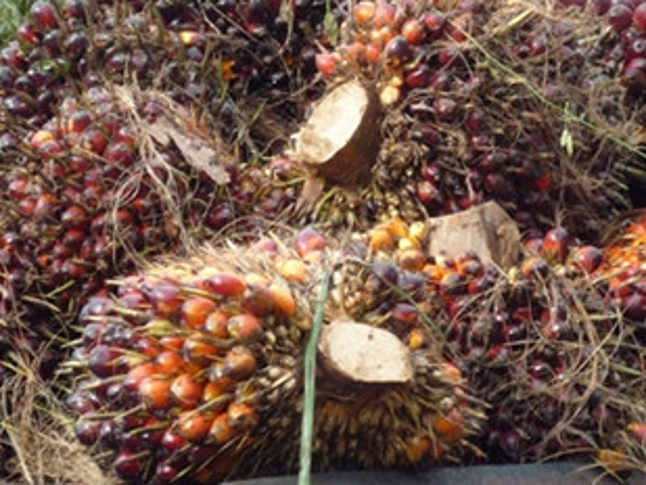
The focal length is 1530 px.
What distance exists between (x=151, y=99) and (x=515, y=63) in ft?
1.75

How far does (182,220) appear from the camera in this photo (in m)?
2.13

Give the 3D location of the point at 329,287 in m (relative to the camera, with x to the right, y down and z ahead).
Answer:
(0.01, 0.05, 1.80)

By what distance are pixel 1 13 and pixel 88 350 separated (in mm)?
5421

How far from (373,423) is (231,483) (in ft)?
0.71

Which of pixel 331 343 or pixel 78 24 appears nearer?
pixel 331 343

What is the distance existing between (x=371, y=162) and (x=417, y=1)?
26cm

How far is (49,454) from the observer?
1.96 meters

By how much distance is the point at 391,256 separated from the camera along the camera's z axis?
202 centimetres

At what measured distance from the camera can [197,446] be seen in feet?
5.63

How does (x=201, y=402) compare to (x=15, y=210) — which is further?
(x=15, y=210)

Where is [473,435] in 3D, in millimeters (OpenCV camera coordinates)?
(194, 249, 1977)

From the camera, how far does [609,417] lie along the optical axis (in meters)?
1.97

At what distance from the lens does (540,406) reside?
1.99 m

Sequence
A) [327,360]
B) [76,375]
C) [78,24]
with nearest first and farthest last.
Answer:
[327,360] < [76,375] < [78,24]

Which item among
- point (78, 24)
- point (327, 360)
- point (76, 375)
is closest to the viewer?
point (327, 360)

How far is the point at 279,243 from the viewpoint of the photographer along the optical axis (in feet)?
6.28

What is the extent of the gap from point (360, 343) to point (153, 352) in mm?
243

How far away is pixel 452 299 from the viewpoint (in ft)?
6.60

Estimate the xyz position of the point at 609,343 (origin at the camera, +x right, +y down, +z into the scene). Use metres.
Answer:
(0.38, 0.14, 2.04)

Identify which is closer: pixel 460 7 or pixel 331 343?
pixel 331 343

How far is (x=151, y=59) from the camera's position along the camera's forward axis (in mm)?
2385

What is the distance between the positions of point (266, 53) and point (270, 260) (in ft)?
2.45
